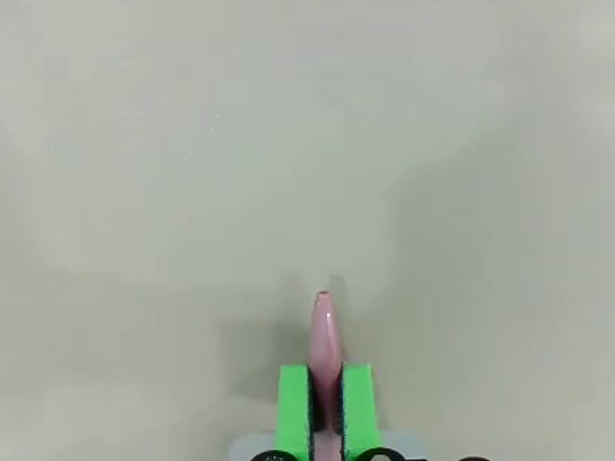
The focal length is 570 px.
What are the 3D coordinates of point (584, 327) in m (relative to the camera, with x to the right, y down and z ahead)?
(0.083, 0.029, 0.155)

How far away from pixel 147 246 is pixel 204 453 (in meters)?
0.078

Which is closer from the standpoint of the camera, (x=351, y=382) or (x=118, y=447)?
(x=351, y=382)

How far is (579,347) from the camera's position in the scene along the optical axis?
158mm

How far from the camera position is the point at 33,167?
0.514 ft

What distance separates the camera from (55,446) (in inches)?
7.64

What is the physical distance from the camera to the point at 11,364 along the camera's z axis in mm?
183

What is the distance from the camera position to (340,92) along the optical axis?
0.464 feet

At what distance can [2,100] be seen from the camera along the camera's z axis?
15.1 centimetres

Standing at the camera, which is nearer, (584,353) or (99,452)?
(584,353)

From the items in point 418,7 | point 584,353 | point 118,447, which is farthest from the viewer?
point 118,447

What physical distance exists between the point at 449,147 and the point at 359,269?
4.2 cm

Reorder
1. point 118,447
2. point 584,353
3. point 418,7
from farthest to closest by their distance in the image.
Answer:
point 118,447 → point 584,353 → point 418,7

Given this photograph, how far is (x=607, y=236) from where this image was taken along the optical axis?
0.146 metres

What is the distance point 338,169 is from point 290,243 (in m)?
0.025

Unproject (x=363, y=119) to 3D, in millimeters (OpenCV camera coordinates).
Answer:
(14, -28, 143)

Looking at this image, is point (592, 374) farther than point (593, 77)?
Yes

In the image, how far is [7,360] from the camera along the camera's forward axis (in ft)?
0.599

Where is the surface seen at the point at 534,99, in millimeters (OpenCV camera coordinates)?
(58, -34, 136)

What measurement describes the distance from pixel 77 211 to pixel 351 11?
9.7 cm

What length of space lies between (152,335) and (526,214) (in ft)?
0.383

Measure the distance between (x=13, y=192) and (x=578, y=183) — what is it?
0.166 meters

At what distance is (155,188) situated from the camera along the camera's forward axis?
0.155m
